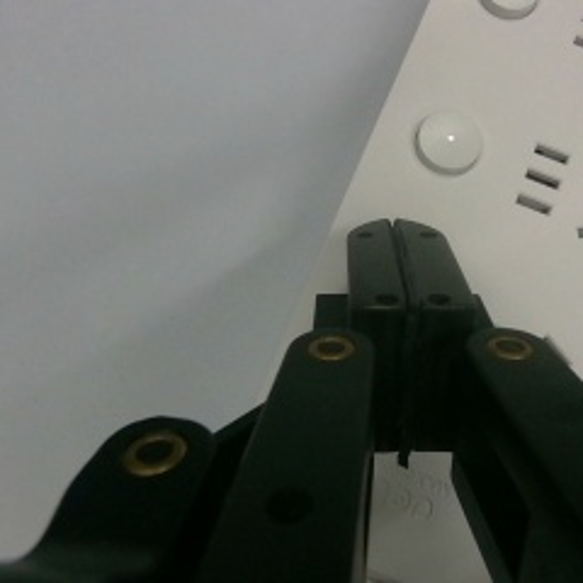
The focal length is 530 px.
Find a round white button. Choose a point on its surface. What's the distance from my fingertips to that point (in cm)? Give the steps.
Where the fingertips would meet: pixel (401, 301), depth ≈ 11.2 cm
Round white button: pixel (450, 139), depth ≈ 11.7 cm
Forward = object depth - fingertip depth = 11.7 - 11.2 = 0.5 cm
Right of the fingertips ≈ 1.1 cm
Down from the fingertips ≈ -3.6 cm
Total distance = √(forward² + right² + down²) = √(0.5² + 1.1² + (-3.6)²) = 3.8 cm
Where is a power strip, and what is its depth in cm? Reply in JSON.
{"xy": [523, 154], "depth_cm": 11.8}
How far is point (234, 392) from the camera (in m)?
0.136
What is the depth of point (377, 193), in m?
0.116
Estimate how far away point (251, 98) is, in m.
0.153
